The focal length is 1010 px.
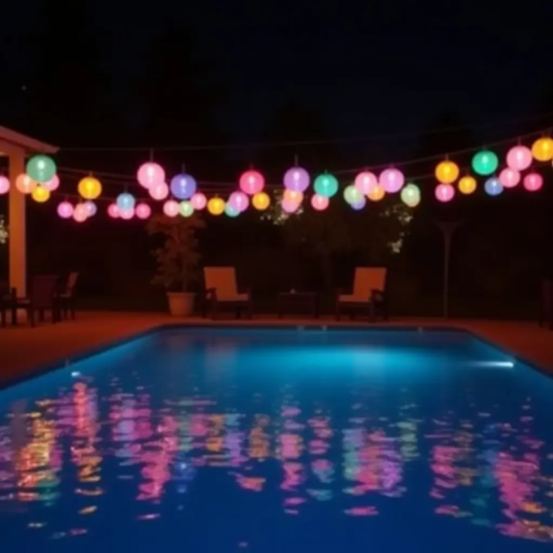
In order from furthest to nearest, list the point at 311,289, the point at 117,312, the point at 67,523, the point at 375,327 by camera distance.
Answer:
the point at 311,289 > the point at 117,312 > the point at 375,327 > the point at 67,523

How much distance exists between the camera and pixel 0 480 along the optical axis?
19.8 ft

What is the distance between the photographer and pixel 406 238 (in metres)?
23.4

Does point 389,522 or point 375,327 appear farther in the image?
point 375,327

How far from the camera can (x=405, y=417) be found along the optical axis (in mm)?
8469

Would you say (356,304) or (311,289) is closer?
(356,304)

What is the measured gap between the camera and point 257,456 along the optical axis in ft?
22.2

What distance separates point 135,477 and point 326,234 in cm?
1556

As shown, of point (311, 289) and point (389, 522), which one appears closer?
point (389, 522)

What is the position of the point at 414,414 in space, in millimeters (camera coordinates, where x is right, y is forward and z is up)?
(1178, 8617, -1178)

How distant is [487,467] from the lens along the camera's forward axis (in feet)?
21.4

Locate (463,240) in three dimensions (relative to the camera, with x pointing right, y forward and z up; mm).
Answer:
(4417, 23828, 860)

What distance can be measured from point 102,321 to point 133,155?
483 inches

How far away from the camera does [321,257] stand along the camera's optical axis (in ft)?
77.2

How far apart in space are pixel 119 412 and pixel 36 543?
3.88 metres

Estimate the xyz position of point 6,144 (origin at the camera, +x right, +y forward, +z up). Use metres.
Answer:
(-4.31, 16.11, 2.11)

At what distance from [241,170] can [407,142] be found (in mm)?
4608

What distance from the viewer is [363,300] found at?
17531 millimetres

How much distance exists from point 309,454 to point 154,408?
2.35 metres

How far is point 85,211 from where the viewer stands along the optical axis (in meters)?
18.3

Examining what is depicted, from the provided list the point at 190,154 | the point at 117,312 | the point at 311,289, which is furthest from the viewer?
the point at 190,154

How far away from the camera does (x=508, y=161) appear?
43.7 ft

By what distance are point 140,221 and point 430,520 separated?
69.7ft
